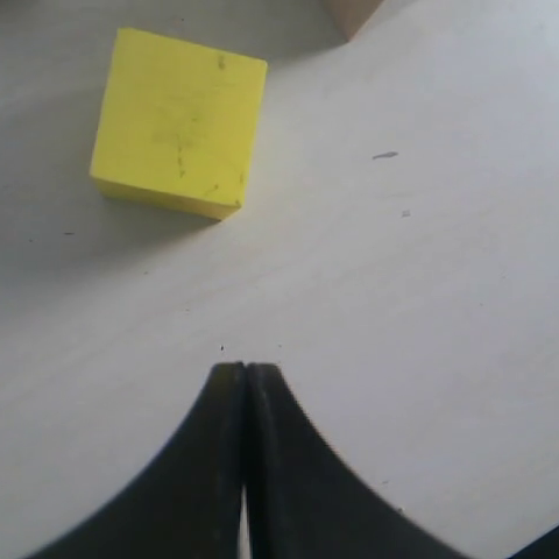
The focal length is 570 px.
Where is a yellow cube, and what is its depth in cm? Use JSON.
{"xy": [179, 122], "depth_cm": 22.7}
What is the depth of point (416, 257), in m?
0.302
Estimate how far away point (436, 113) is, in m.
0.306
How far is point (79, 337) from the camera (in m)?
0.276
